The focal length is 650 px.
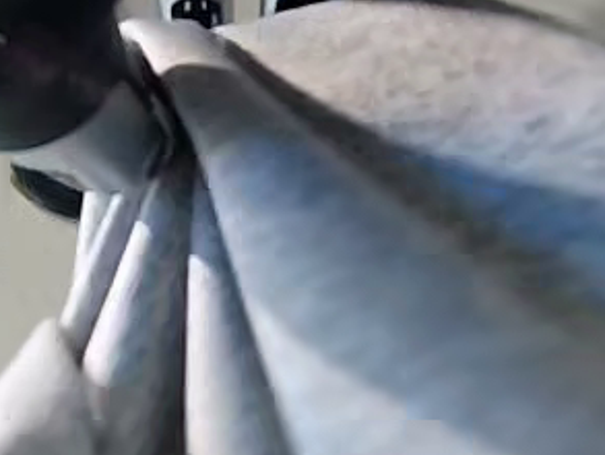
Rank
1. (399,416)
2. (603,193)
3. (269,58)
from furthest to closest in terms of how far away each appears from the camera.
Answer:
(269,58) → (603,193) → (399,416)

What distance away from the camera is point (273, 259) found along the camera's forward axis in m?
0.079

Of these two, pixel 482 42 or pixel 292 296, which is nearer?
pixel 292 296

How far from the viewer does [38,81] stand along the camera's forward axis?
0.225 ft

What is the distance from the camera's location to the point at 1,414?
66 millimetres

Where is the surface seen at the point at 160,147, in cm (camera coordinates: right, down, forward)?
(-2.1, -1.2, 9.6)

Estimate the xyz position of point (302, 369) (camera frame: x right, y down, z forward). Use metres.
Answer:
(0.000, 0.015, 0.072)

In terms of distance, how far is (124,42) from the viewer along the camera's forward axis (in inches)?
3.39

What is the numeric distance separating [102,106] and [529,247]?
0.057 meters

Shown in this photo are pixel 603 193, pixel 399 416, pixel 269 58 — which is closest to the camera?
pixel 399 416

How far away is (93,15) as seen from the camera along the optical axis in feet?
0.223

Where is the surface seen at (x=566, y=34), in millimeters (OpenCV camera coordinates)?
(43, -32, 108)

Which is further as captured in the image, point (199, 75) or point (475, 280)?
point (199, 75)

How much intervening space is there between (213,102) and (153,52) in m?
0.019

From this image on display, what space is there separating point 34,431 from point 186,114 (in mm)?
48

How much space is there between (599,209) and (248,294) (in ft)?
0.152

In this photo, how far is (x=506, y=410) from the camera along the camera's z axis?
67 millimetres

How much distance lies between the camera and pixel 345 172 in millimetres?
87

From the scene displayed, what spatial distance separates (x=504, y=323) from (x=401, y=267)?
1.2 centimetres

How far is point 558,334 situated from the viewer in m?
0.075

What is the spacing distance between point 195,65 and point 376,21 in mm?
33

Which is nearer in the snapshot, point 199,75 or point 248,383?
point 248,383

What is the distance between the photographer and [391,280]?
0.076 metres
